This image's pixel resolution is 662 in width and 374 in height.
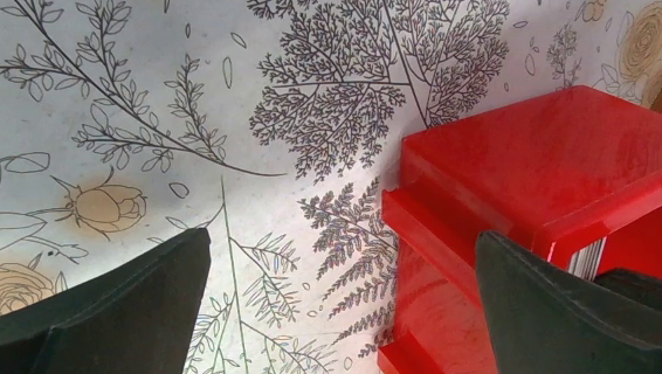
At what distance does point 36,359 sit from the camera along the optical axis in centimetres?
7.0

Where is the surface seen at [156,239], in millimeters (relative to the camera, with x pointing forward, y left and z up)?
(159, 54, -16)

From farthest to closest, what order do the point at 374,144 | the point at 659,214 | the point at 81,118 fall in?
1. the point at 659,214
2. the point at 374,144
3. the point at 81,118

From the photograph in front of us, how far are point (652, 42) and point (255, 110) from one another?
20.6 centimetres

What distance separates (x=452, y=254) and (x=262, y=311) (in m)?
0.080

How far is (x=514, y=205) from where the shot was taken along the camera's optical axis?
0.476 feet

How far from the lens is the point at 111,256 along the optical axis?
0.507 feet

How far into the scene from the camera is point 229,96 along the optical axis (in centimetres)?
14.8

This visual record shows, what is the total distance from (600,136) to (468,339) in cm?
9.0

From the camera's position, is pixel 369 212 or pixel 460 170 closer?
pixel 460 170

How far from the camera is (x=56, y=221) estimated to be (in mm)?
141

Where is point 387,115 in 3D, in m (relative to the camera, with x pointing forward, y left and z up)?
(0.180, -0.021, 0.026)

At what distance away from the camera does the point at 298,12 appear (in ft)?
0.477

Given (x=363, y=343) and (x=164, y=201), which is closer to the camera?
(x=164, y=201)

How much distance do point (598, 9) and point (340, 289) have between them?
0.162 metres

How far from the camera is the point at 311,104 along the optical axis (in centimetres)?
16.2

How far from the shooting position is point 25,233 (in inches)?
5.46

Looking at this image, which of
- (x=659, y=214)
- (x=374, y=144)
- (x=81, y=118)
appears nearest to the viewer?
(x=81, y=118)

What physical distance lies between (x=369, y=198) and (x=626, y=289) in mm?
93

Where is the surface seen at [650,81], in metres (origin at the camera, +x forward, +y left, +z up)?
(0.255, -0.169, 0.056)

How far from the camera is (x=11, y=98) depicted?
0.398 feet

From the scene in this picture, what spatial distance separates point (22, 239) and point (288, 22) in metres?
0.095

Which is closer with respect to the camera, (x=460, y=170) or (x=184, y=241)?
(x=184, y=241)
